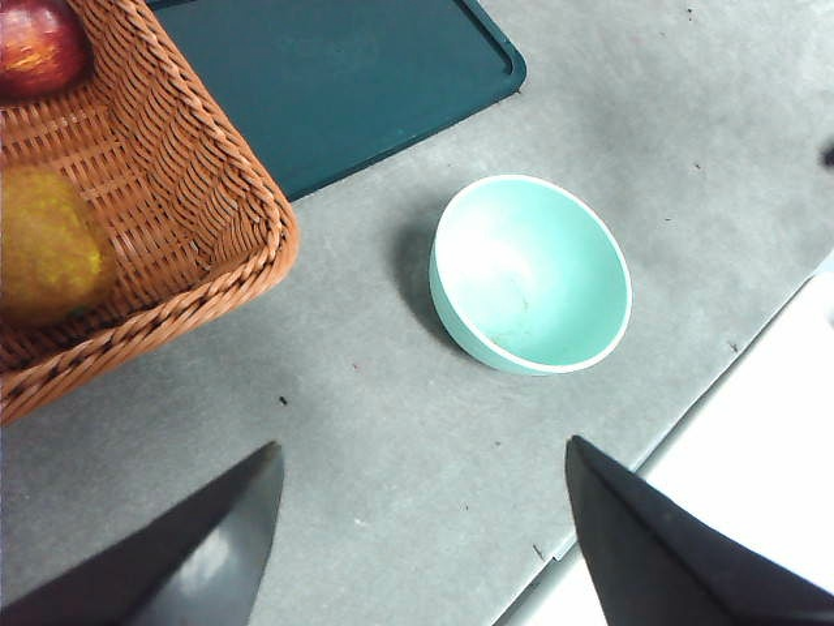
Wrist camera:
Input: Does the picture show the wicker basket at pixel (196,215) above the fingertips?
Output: Yes
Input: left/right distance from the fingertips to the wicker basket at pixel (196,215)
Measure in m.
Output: Left by 0.120 metres
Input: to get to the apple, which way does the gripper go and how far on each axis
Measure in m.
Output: Left by 0.179 metres, then up by 0.092 metres, then forward by 0.197 metres
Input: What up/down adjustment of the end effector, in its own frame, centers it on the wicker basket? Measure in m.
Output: Up by 0.011 metres
